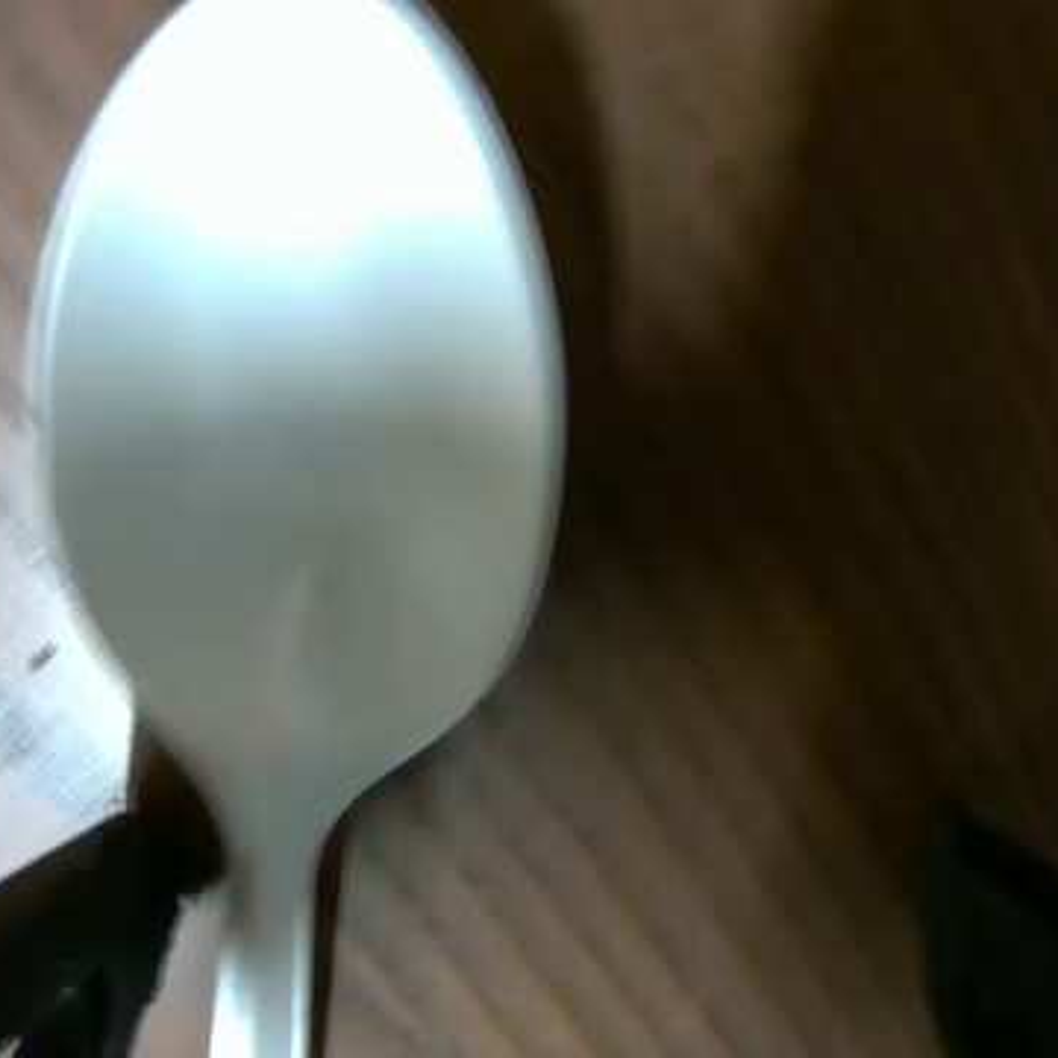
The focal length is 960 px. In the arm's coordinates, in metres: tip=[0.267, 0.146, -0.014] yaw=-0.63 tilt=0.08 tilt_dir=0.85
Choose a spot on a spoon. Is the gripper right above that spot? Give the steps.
Spoon: pixel (301, 386)
Going straight down, the gripper lands at: (525, 864)
Offset right in the picture: about -0.016 m
Offset up in the picture: about 0.050 m
Picture right, in the arm's axes = (cos(yaw), sin(yaw)) = (cos(-0.63), sin(-0.63)) = (0.808, -0.589)
Picture up, in the arm's axes = (-sin(yaw), cos(yaw)) = (0.589, 0.808)
Move = offset right * picture right + offset up * picture up = -0.016 * (0.808, -0.589) + 0.050 * (0.589, 0.808) = (0.017, 0.050) m
Target = tip + move = (0.267, 0.146) + (0.017, 0.050) = (0.284, 0.196) m
Length of the move = sqrt(0.017^2 + 0.050^2) = 0.053 m
Lined up (within 0.02 m)? 0.053 >= 0.02, so no
